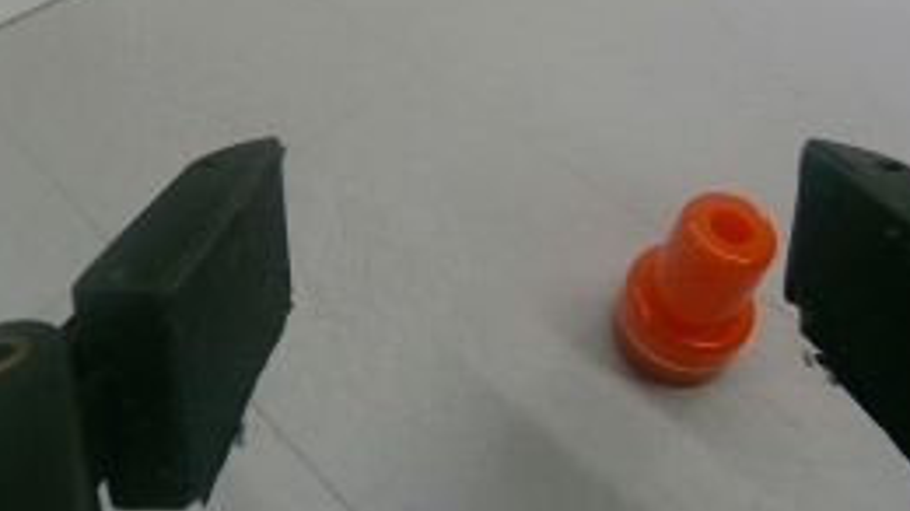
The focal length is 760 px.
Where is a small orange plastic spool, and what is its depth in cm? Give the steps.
Position in the image: (687, 309)
Endpoints: (639, 259), (755, 317)
Size in pixels = √((755 − 639)² + (317 − 259)²) = 130 px
True size ≈ 2.5 cm
Distance = focal length × true size ÷ size in pixels = 760 × 2.5 ÷ 130 = 14.6 cm
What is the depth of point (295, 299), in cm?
16.2
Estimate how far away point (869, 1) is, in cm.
25.2
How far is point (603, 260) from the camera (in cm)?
17.4
